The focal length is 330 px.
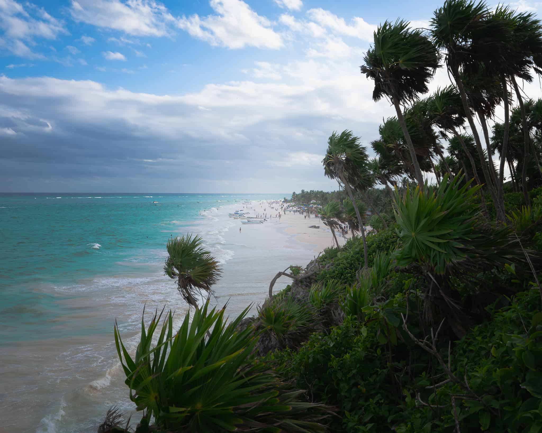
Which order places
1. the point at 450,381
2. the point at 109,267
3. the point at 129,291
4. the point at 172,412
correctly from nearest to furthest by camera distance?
the point at 172,412 < the point at 450,381 < the point at 129,291 < the point at 109,267

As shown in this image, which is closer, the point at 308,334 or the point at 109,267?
the point at 308,334

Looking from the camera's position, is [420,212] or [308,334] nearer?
[420,212]

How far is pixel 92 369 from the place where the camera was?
1023 centimetres

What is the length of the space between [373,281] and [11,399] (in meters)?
9.82

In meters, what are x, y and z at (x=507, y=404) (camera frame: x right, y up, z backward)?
(1.67, -1.32, -2.29)

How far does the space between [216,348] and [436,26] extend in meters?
10.4

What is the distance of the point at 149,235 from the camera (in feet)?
165

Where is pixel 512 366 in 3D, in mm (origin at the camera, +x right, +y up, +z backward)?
(1691, -1055, -2281)

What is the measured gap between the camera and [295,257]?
1208 inches

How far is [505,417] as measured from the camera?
7.06 feet

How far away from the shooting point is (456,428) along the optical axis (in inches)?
86.1

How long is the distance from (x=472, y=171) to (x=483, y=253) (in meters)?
24.3

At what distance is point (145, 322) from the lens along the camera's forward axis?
13875 millimetres

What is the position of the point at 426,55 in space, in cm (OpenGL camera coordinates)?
(397, 410, -829)

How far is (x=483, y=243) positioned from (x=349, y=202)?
17519mm

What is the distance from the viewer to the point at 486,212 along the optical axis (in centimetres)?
446

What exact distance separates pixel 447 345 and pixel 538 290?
1142 mm

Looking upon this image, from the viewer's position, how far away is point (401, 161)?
52.4 ft

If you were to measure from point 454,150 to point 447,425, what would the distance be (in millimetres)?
22910

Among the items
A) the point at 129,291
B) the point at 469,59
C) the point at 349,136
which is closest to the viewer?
the point at 469,59

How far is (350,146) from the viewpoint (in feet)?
40.3

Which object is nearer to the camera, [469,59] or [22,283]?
[469,59]
